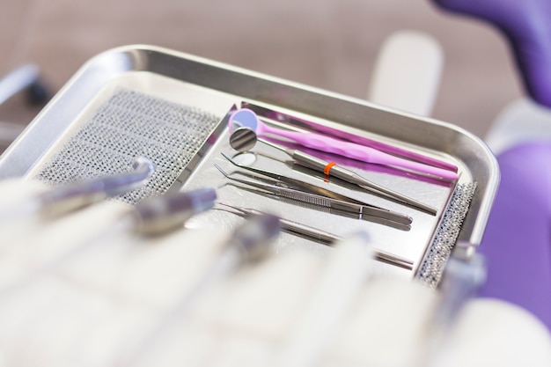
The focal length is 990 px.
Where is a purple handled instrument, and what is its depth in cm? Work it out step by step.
Position in the image: (334, 145)
Edge pixels: (230, 117), (457, 177)
Size in the image = √((457 - 230)² + (177 - 117)²) = 235 px
True size ≈ 16.7 cm
Distance = focal length × true size / size in the image = 990 × 16.7 / 235 = 70.4 cm
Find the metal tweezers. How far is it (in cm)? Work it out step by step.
Position in the image: (313, 194)
Edge pixels: (215, 165), (410, 222)
Size in the image = √((410 - 215)² + (222 - 165)²) = 203 px
True size ≈ 13.8 cm
Distance = focal length × true size / size in the image = 990 × 13.8 / 203 = 67.3 cm
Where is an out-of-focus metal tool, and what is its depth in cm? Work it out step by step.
Position in the image: (319, 235)
Edge pixels: (218, 203), (412, 265)
Size in the image = √((412 - 218)² + (265 - 203)²) = 204 px
True size ≈ 13.4 cm
Distance = focal length × true size / size in the image = 990 × 13.4 / 204 = 65.0 cm
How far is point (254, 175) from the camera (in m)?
0.692
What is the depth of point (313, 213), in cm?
66.9
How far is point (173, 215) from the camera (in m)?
0.552
